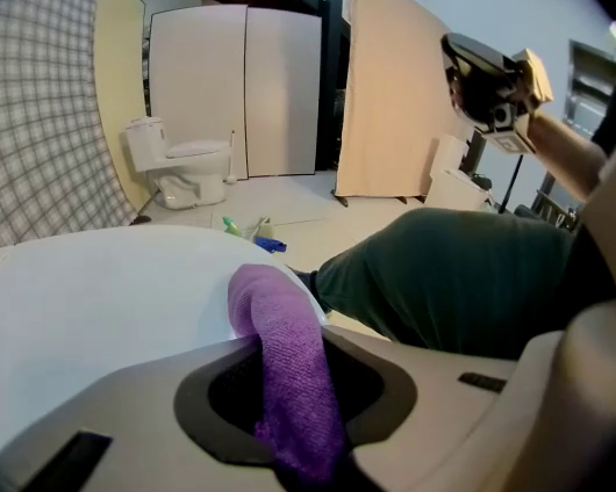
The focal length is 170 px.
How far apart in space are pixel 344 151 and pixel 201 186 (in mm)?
1065

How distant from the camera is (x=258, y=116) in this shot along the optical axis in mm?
1383

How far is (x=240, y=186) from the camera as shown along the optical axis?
1507 mm

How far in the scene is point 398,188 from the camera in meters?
1.568

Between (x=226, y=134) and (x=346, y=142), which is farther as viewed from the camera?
(x=226, y=134)

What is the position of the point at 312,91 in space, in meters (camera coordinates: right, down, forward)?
(0.074, -1.567, 1.432)

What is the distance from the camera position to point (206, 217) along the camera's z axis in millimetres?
1064

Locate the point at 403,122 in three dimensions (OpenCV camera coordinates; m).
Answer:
(0.799, -0.999, 1.175)

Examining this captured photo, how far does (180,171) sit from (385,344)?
138.2 centimetres

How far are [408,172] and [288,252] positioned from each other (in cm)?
140.7

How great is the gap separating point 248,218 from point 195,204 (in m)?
0.453

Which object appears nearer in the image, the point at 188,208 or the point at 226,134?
the point at 188,208

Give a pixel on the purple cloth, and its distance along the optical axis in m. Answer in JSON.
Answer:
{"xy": [292, 367], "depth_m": 0.075}

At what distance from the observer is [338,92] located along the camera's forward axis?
1561mm

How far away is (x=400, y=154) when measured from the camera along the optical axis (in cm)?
135.0

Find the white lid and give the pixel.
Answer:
[78,297]

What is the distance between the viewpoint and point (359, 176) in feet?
4.462

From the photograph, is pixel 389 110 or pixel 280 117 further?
pixel 280 117

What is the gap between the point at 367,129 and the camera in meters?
1.131
